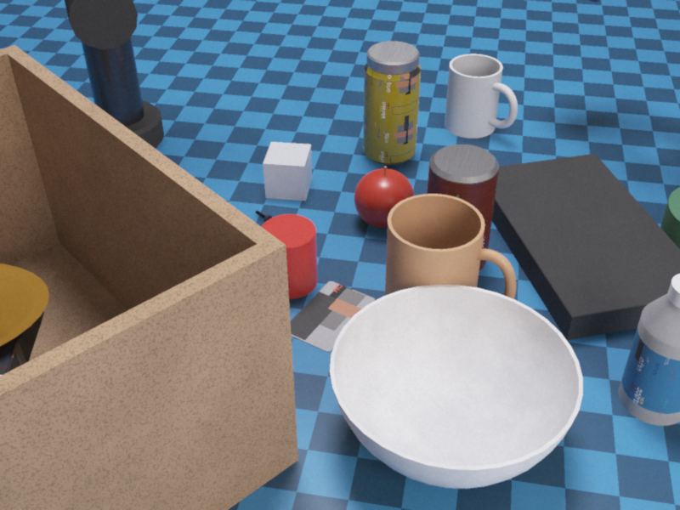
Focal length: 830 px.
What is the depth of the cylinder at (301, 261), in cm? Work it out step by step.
Real size ≈ 7.9 cm
Edges: (284, 215), (312, 289)
Size in the image = sqrt((312 - 284)^2 + (289 - 215)^2) = 79 px
Depth = focal length * real size / size in the image = 830 * 7.9 / 79 = 83.0 cm
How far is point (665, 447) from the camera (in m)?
0.676
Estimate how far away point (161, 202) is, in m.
0.625
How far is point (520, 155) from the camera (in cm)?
102.4
